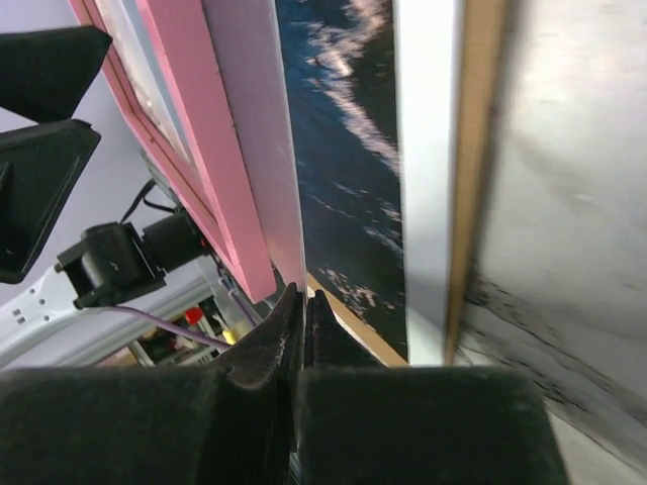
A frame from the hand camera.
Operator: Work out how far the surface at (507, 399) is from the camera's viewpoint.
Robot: ~3.2 cm.
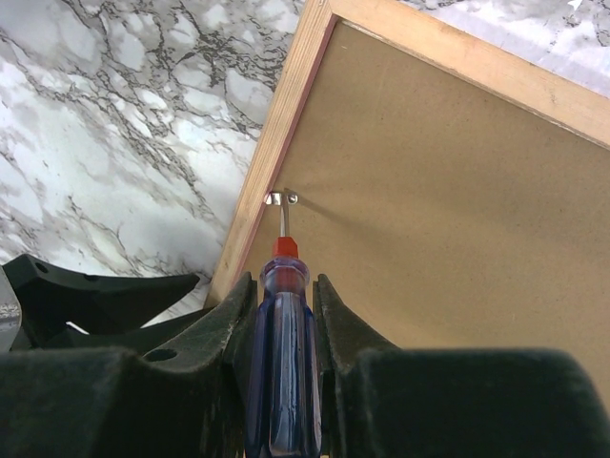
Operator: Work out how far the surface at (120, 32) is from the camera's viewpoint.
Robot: ~23.9 cm.
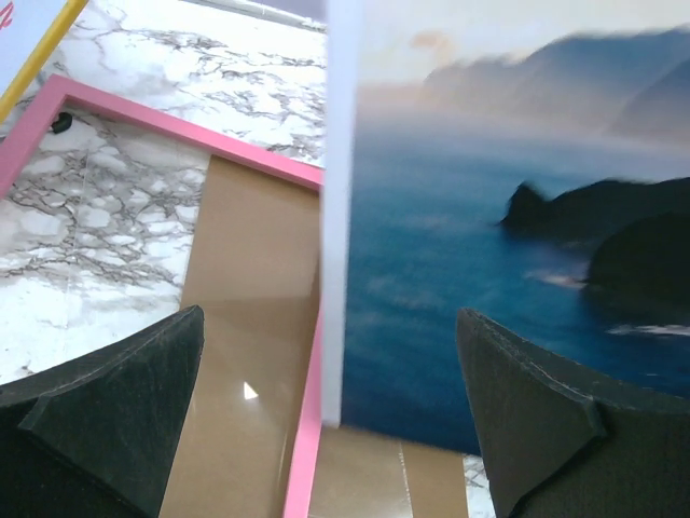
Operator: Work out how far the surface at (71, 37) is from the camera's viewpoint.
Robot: ~47.8 cm.
